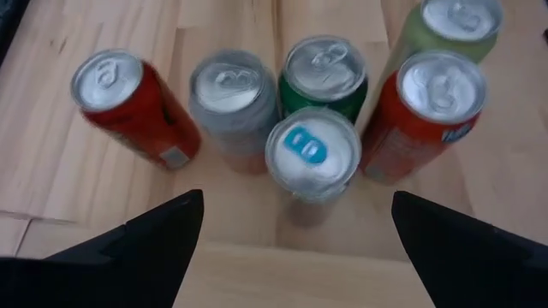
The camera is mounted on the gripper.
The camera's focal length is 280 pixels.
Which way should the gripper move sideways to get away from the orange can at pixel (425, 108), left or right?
left
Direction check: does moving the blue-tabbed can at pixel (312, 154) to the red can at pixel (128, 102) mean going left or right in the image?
left
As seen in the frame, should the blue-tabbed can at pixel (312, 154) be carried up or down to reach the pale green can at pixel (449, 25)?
up
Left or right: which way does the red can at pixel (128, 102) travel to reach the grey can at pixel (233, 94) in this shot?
right
